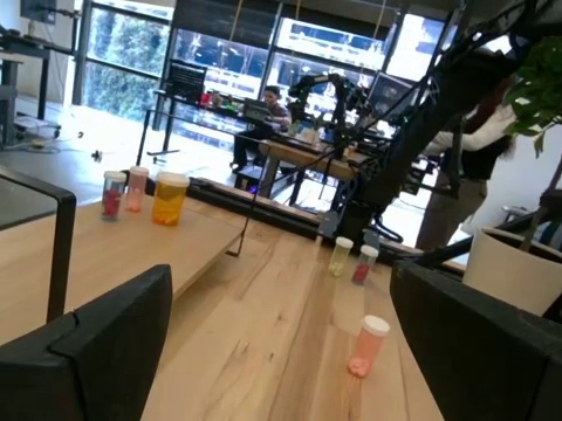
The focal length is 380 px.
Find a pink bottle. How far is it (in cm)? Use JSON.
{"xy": [376, 328], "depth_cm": 38.3}
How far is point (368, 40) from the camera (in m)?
3.511
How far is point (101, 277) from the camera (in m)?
0.365
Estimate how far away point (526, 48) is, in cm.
48.2
